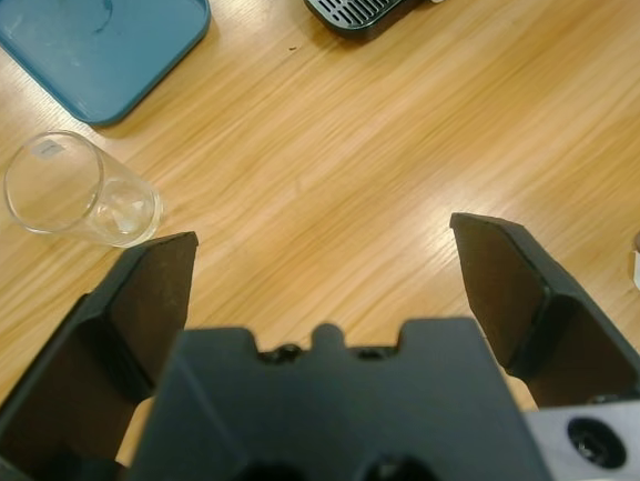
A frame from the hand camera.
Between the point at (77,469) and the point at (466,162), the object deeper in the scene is the point at (466,162).
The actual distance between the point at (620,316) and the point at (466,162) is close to 18.1 centimetres.
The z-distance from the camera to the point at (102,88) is 32.4 centimetres.
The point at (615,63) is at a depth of 30.0 centimetres.
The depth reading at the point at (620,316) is 26.5 centimetres.
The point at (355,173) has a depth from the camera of 29.8 centimetres.
